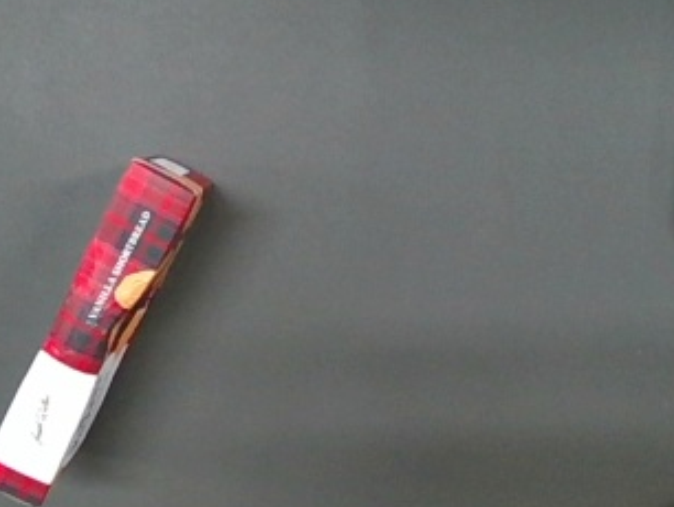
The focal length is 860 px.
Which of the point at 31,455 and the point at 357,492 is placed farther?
the point at 357,492

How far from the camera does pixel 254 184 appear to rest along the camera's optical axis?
0.55 metres

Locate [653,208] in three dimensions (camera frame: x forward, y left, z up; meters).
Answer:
(0.581, -0.205, 0.029)

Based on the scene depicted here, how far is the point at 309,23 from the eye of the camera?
54.2cm

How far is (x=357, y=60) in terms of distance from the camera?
21.58 inches

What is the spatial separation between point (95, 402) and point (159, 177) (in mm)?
147

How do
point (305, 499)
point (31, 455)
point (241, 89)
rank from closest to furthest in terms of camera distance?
1. point (31, 455)
2. point (241, 89)
3. point (305, 499)

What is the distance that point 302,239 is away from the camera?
1.831 feet

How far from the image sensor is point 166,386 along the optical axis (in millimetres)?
561

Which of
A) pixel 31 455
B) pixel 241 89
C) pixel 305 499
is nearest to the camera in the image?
pixel 31 455

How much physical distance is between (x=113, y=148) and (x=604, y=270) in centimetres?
33.1

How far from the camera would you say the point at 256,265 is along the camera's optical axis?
55.8cm

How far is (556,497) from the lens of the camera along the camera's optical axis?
598mm

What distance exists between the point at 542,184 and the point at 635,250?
77mm

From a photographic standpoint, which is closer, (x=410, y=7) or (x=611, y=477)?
(x=410, y=7)

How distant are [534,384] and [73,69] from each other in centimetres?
36.5

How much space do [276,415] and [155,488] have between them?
0.10 m

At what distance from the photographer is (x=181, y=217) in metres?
0.47

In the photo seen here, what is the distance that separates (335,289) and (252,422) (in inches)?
4.16

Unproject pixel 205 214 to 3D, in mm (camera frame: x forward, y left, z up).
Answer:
(550, 86, 25)

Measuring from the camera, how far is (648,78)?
1.872 ft

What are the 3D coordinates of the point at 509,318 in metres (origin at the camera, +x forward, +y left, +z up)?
(0.579, -0.114, -0.044)

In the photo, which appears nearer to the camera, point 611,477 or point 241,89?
point 241,89
